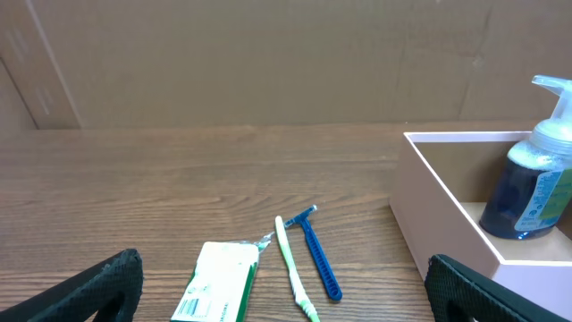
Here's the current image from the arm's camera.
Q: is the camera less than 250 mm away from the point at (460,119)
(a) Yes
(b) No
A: b
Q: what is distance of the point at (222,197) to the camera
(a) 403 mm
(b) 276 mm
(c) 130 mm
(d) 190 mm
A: a
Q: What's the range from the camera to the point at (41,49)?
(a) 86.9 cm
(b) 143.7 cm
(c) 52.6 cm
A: c
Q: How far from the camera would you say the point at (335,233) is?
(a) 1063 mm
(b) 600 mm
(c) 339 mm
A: c
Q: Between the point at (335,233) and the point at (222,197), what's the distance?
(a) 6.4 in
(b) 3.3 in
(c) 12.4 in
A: a
